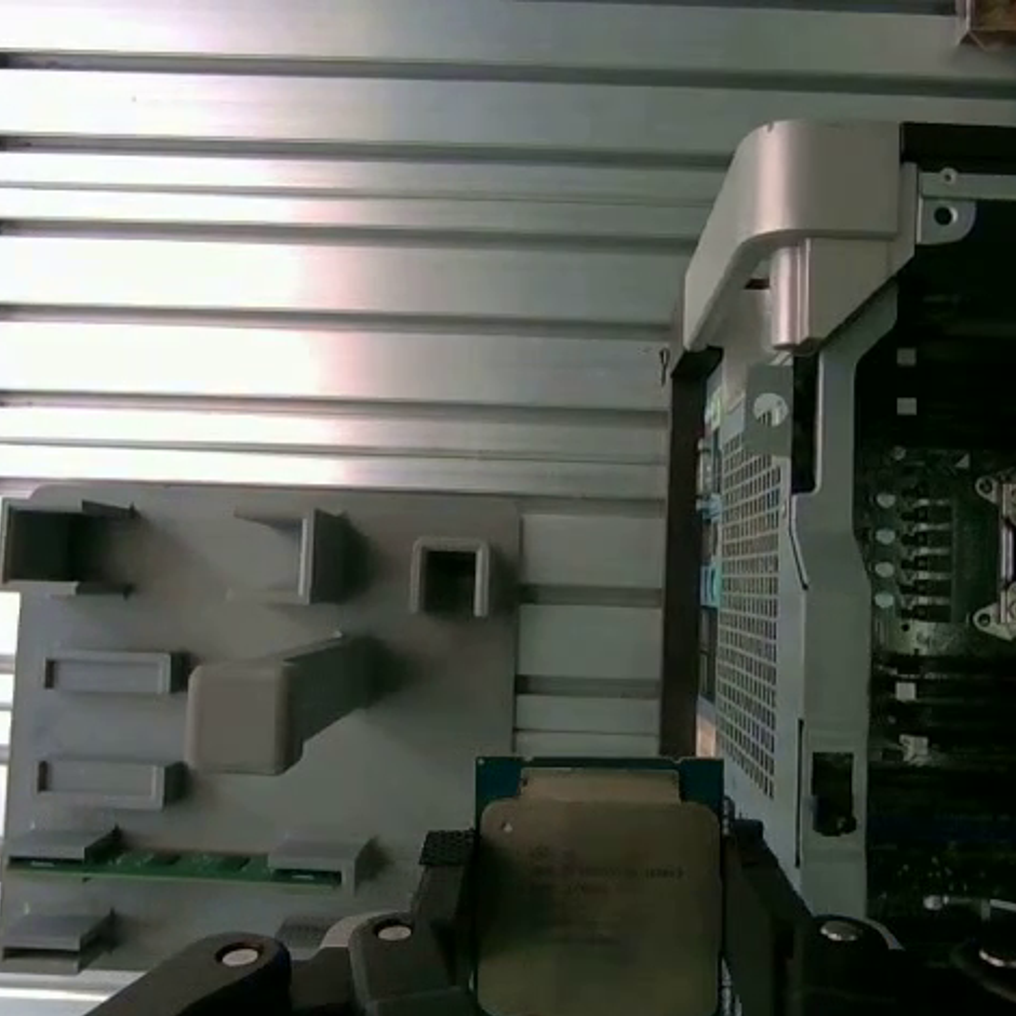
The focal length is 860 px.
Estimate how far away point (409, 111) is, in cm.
38.5
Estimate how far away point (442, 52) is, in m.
0.386
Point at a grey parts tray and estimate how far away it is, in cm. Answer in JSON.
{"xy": [264, 675], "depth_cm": 22.8}
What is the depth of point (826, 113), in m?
0.383
